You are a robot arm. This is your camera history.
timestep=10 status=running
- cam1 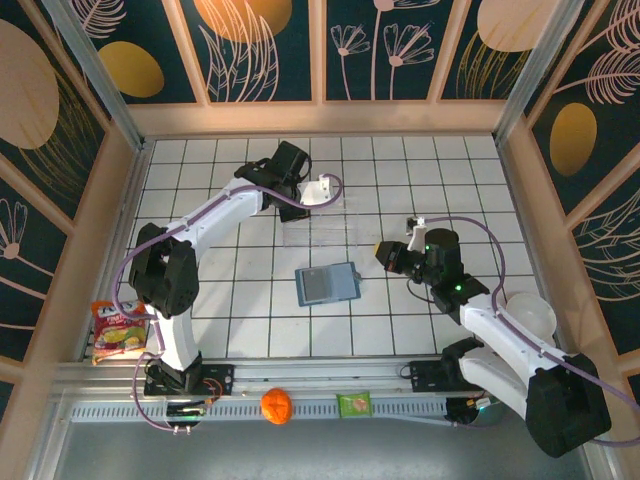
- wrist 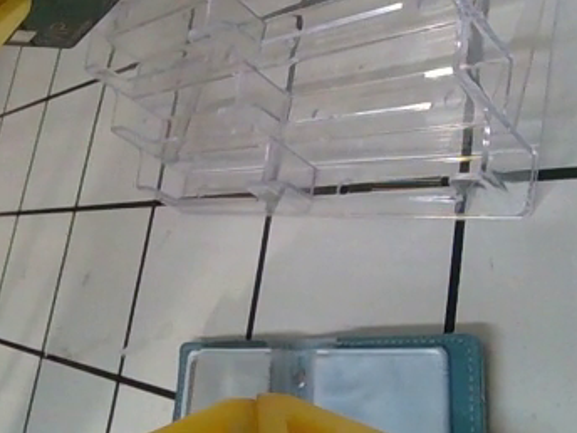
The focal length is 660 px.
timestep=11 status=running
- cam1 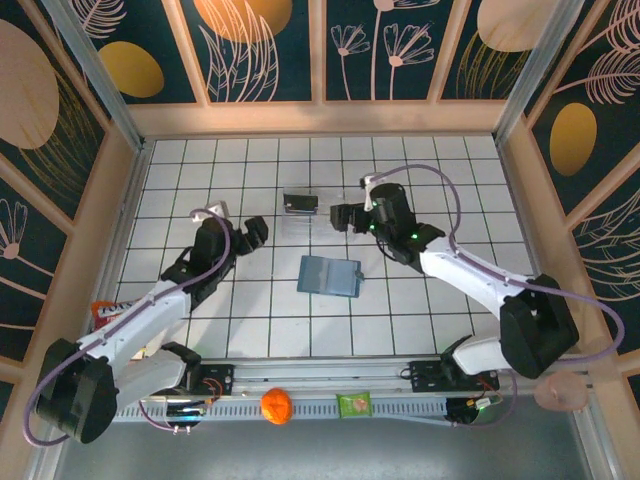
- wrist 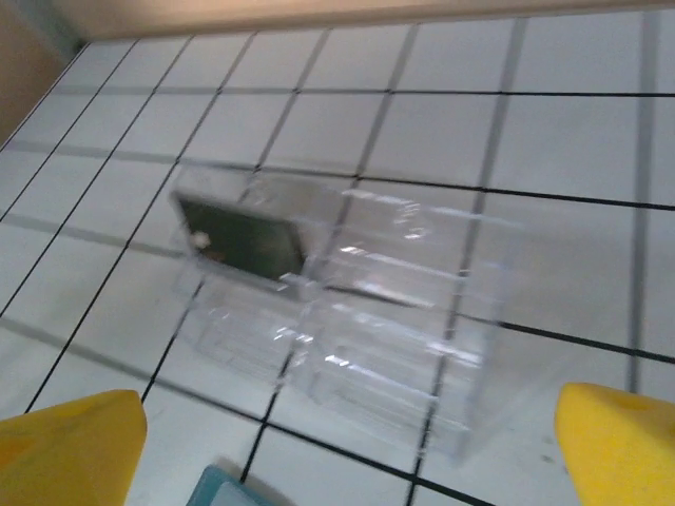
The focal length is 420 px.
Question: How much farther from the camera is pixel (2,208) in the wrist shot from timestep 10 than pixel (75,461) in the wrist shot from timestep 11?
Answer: 18.9 in

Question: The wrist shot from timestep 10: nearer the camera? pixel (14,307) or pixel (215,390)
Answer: Pixel (215,390)

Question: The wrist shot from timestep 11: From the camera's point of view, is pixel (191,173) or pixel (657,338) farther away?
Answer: Pixel (191,173)

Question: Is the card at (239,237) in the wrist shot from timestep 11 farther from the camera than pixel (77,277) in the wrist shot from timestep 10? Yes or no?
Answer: No

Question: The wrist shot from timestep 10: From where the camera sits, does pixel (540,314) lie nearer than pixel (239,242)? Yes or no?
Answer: Yes

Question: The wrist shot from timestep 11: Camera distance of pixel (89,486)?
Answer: About 3.0 in

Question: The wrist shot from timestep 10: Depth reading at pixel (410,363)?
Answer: About 9.0 in

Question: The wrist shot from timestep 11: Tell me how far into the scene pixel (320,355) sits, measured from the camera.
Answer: About 11.0 in

